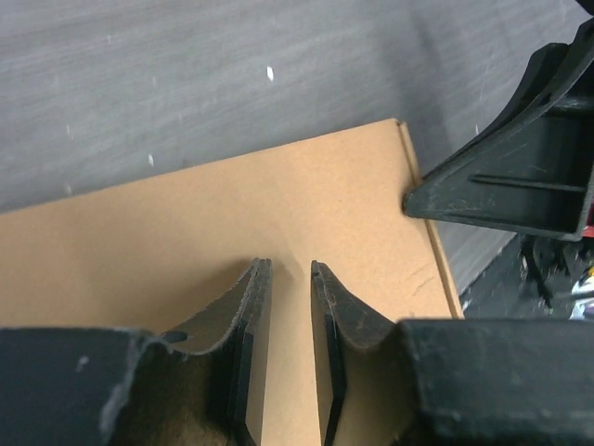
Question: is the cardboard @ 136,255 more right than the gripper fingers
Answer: No

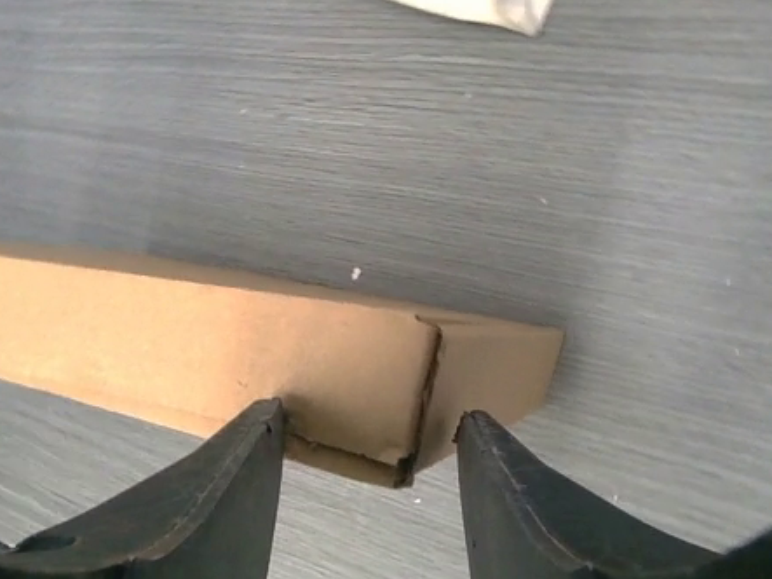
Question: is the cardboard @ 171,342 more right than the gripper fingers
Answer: No

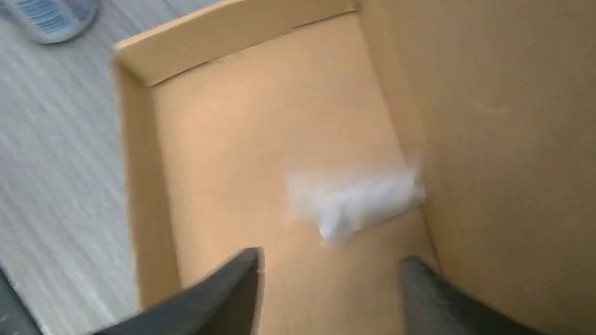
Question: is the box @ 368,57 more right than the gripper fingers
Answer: Yes

